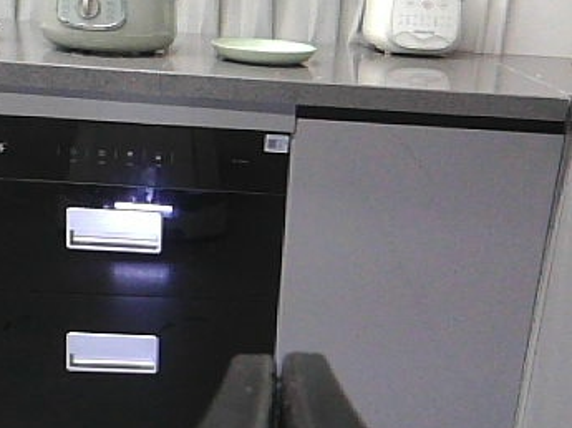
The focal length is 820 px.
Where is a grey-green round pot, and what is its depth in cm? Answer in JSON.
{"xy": [95, 12], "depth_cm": 139.8}
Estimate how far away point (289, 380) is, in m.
0.106
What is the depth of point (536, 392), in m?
1.485
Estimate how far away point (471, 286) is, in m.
1.477
